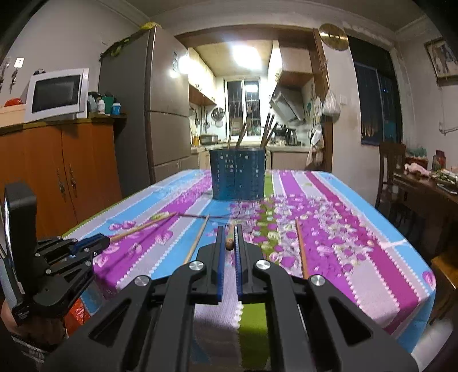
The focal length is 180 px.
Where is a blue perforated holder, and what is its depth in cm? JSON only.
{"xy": [237, 171], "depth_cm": 45.6}
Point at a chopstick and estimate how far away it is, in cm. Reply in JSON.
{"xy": [201, 231], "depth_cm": 32.8}
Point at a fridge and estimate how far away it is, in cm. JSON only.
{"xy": [145, 79], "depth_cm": 86.8}
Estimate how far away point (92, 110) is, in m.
0.725
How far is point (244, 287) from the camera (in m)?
0.069
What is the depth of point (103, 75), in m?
0.924
